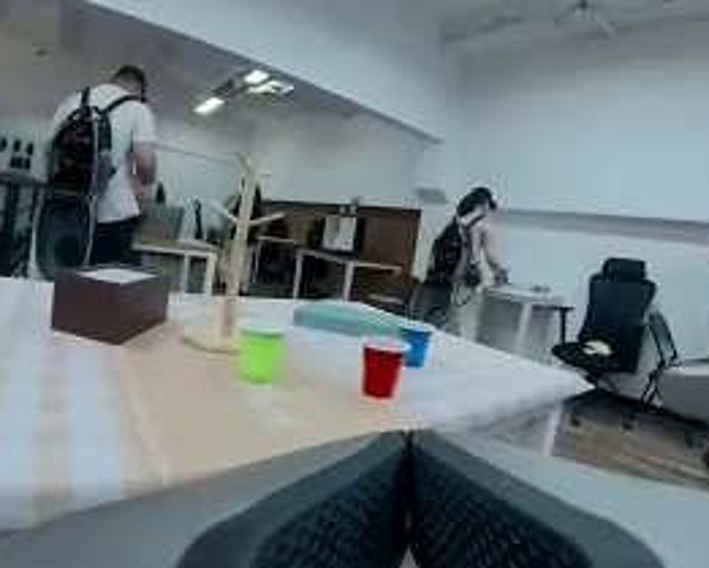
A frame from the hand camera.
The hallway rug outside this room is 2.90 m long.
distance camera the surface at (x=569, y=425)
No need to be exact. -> Somewhere near 252 centimetres.
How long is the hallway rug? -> 2.90 m
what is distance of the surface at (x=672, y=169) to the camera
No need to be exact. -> Roughly 249 centimetres from the viewpoint.
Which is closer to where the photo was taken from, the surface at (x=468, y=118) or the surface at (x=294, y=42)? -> The surface at (x=294, y=42).
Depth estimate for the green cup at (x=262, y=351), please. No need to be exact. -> The depth is 59 centimetres.
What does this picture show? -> A gripper faces a covered table with three colourful cups, a wooden stand and a dark box, while two people wearing backpacks stand in the room behind.
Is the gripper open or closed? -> The gripper is closed.
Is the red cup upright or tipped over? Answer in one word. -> Upright
